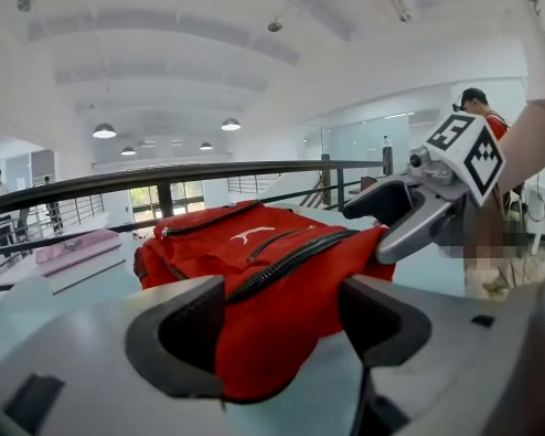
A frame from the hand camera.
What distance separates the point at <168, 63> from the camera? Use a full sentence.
The point at <168, 63> lies at roughly 2.47 m from the camera.
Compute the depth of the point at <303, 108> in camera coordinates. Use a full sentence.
The depth at the point at <303, 108> is 3.39 m.
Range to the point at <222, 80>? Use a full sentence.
The photo places the point at <222, 80> at a depth of 3.47 m.
